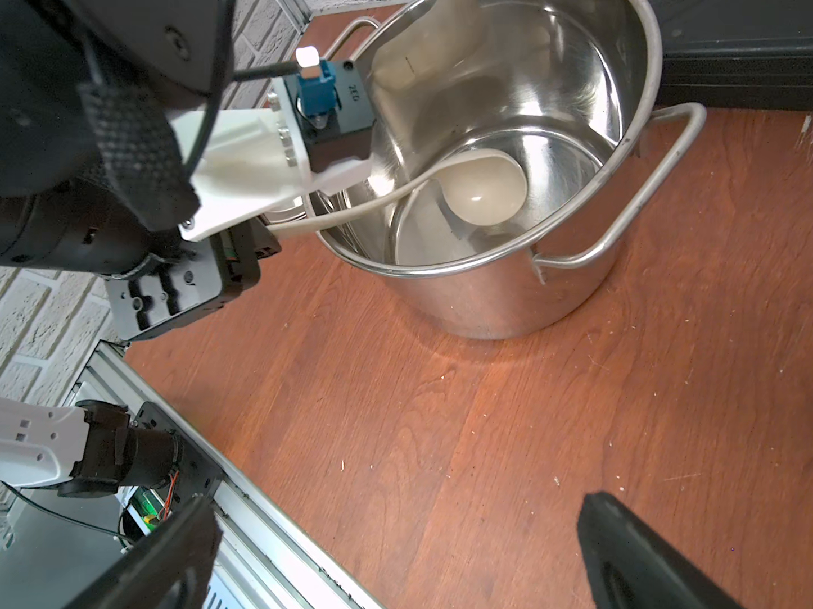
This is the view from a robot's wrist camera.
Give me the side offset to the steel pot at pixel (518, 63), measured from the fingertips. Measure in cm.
For the steel pot at pixel (518, 63): 11.0 cm right.
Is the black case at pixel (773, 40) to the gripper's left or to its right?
I'd say right.
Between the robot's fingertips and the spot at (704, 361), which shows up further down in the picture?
In the picture, the robot's fingertips appear further down.
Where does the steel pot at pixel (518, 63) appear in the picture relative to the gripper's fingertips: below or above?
The steel pot at pixel (518, 63) appears above the gripper's fingertips in the picture.
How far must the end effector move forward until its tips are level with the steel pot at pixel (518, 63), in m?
Estimated 0.362 m.
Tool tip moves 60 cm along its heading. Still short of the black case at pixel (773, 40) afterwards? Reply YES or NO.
NO.
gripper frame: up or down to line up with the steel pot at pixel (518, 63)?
In the gripper frame, the vertical direction toward the steel pot at pixel (518, 63) is up.
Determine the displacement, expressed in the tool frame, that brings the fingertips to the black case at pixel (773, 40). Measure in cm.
The fingertips will meet the black case at pixel (773, 40) after a gripper-frame move of 28.9 cm right, 12.7 cm up and 29.1 cm forward.
